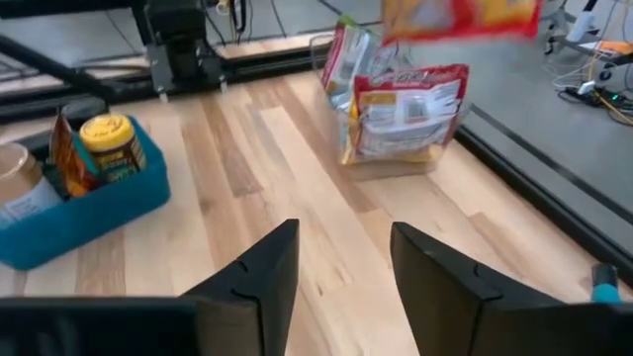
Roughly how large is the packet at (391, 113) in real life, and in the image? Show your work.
Real size ≈ 14.0 cm
Edges: (349, 114), (464, 113)
Apparent size = √((464 - 349)² + (114 - 113)²) = 115 px
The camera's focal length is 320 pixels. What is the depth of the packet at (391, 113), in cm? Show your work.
Distance = focal length · real size / apparent size = 320 · 14.0 / 115 = 39.0 cm
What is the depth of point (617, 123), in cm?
224.9
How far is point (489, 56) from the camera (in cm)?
301.4
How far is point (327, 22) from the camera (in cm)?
340.9
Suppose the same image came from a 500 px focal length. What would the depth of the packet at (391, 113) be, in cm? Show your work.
Distance = focal length · real size / apparent size = 500 · 14.0 / 115 = 60.9 cm
